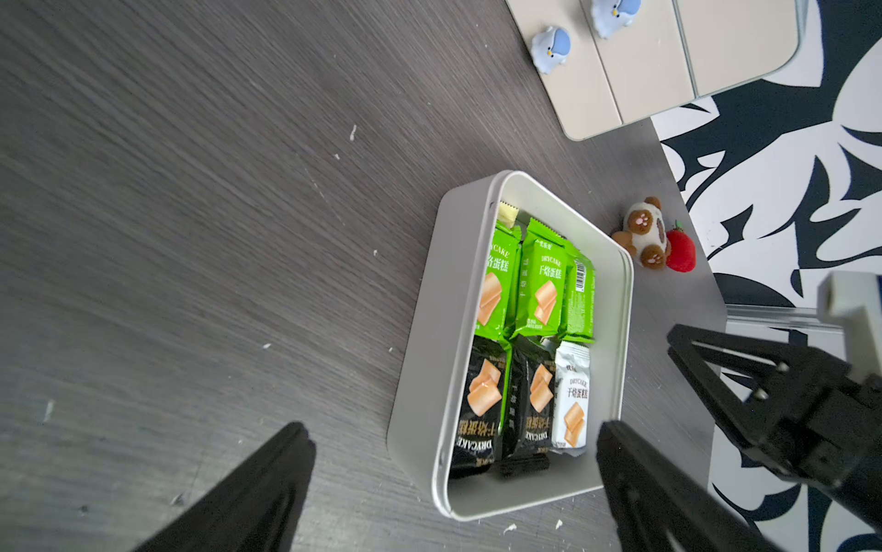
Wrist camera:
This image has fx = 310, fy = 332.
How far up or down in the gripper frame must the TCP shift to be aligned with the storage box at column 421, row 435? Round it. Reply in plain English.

For the arm to point straight at the storage box at column 421, row 435, its up/down shift in the gripper frame is 6 centimeters down.

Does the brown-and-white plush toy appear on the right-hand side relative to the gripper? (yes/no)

yes

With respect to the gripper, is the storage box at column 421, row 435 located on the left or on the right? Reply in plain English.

With the gripper as reference, the storage box sits to the left.

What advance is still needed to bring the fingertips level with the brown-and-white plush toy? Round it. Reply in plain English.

Along the gripper's pointing direction, the brown-and-white plush toy lies ahead of the fingertips by 29 centimeters.

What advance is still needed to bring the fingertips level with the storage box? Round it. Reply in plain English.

In the gripper's forward direction, the gap from the tips to the storage box measures 5 centimeters.

